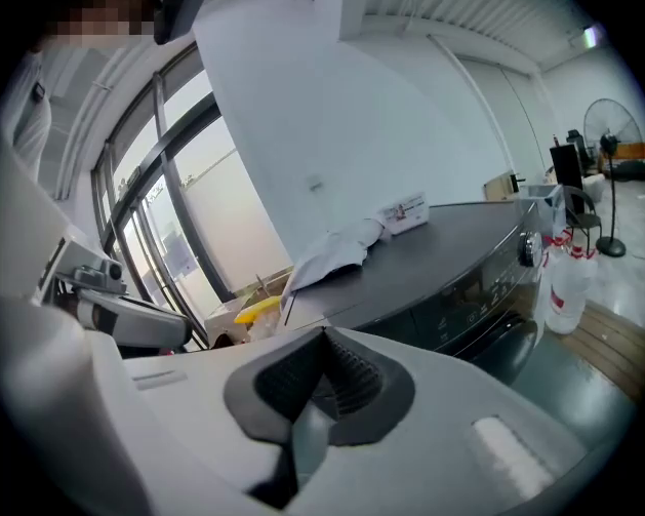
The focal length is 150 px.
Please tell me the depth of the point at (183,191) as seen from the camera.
Close to 125 cm.
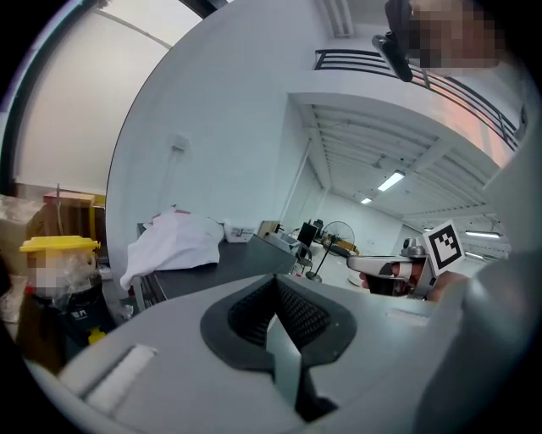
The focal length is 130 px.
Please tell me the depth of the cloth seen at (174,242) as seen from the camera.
Close to 29 cm.
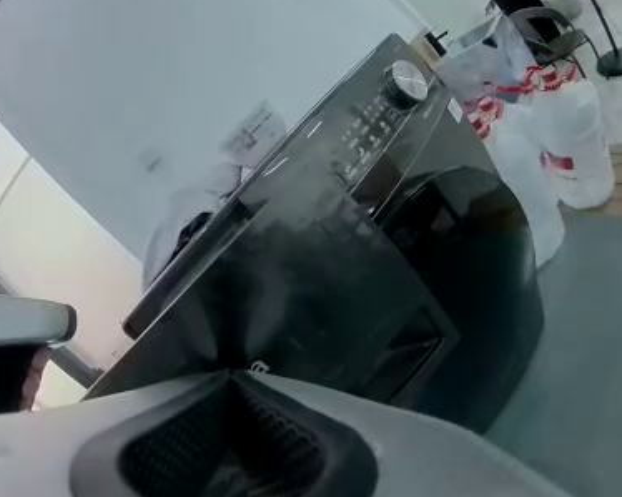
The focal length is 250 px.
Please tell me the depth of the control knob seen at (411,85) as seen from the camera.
Close to 32 cm.
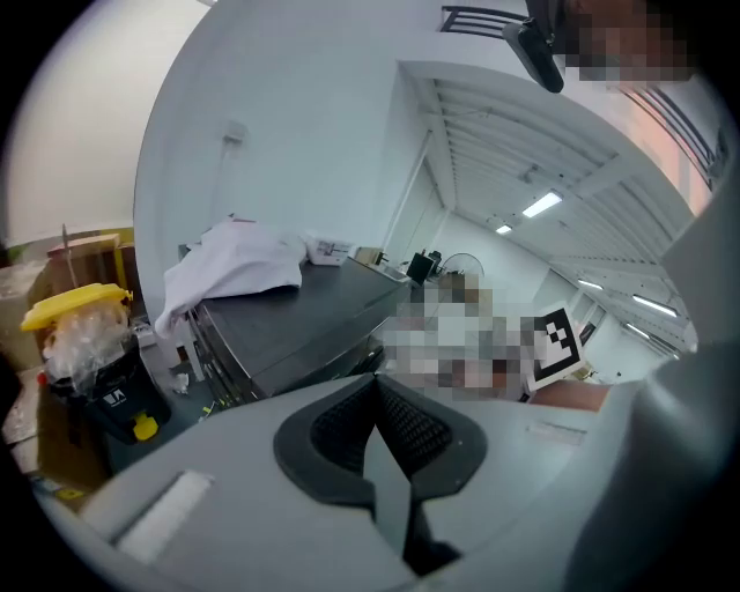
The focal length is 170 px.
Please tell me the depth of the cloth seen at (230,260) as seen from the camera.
Close to 24 cm.
